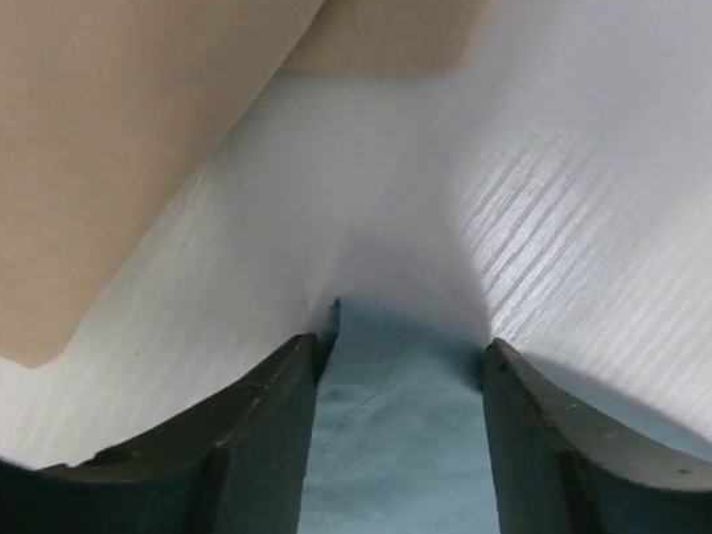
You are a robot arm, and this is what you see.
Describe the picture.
Two dark gripper fingers are at a blue-grey piece of fabric on a pale, shiny surface, with tan material at the upper left.

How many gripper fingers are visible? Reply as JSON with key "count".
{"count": 2}

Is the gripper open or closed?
Open

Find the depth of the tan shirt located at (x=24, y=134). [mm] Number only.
117

